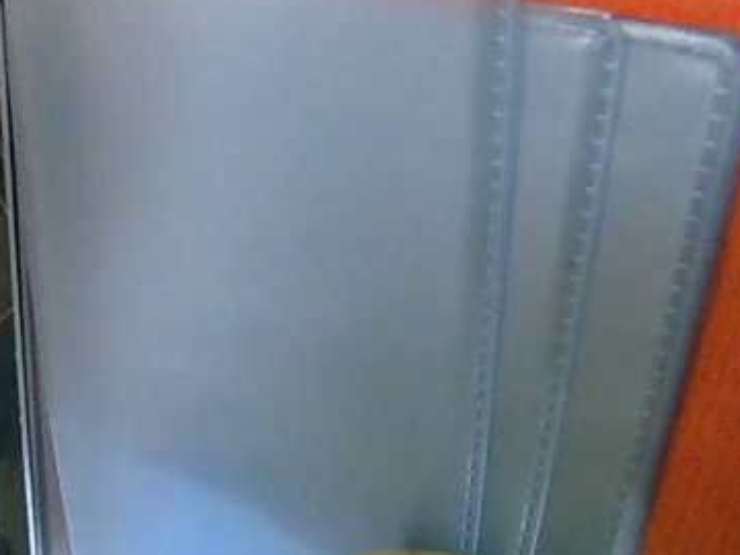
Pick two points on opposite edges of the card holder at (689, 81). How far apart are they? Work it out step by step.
Physical span ≈ 1.0 cm
Edge pixels: (583, 312), (696, 332)
Span in pixels = √((696 - 583)² + (332 - 312)²) = 115 px
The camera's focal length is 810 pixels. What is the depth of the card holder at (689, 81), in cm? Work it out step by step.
Depth = focal length · physical span / span in pixels = 810 · 1.0 / 115 = 7.0 cm
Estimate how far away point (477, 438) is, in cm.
8.4
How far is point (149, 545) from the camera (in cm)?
11.1
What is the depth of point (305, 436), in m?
0.09
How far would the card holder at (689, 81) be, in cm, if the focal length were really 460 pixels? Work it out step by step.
Depth = focal length · physical span / span in pixels = 460 · 1.0 / 115 = 4.0 cm
